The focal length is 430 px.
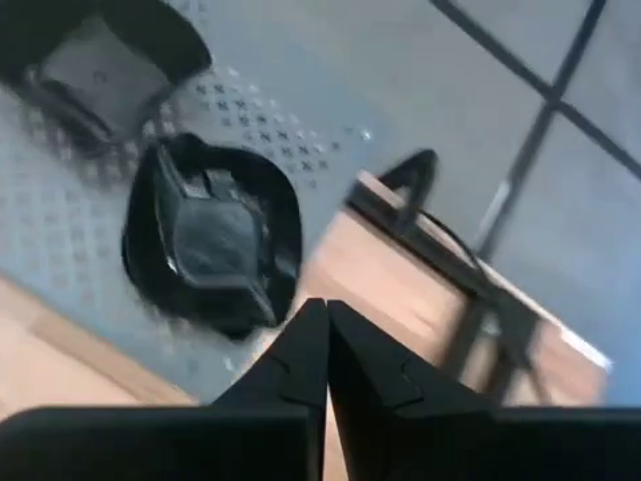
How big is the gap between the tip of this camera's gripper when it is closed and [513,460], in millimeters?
74

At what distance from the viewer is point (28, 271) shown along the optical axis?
0.203 m

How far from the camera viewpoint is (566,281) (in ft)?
5.086

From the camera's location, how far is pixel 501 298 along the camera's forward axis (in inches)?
18.47

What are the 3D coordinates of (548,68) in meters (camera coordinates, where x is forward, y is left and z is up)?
(1.743, -0.877, 0.665)

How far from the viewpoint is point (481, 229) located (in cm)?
146.1

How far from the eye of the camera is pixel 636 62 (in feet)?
6.393

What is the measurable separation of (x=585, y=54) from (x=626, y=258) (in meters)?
0.841

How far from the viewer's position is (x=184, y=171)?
0.231m

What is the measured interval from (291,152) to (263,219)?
50mm

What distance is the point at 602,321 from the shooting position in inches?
61.89

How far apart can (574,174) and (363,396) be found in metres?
1.867

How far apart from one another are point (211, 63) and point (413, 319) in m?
0.296

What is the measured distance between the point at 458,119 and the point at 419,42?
30.2 centimetres

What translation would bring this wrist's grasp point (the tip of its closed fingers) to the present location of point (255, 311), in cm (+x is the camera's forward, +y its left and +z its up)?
(12.3, 3.8, -1.9)

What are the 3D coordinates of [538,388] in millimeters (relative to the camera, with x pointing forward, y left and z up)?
(451, -219, -149)

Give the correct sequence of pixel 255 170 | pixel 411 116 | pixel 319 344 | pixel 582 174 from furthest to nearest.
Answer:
pixel 582 174
pixel 411 116
pixel 255 170
pixel 319 344

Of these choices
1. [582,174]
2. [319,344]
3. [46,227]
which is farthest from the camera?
[582,174]

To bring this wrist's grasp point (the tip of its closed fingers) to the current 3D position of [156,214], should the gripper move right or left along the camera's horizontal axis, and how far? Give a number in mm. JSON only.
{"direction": "left", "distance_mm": 88}

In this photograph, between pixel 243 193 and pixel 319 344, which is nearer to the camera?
pixel 319 344

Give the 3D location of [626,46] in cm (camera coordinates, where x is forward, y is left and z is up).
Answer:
(194.8, -130.3, 83.1)

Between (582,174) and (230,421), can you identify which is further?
(582,174)

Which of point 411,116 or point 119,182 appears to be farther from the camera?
point 411,116

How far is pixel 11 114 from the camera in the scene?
8.43 inches

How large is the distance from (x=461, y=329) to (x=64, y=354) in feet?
1.190

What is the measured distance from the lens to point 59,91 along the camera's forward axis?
209mm

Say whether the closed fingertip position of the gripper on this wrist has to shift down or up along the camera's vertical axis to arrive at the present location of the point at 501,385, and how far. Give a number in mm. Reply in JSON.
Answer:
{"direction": "down", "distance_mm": 120}
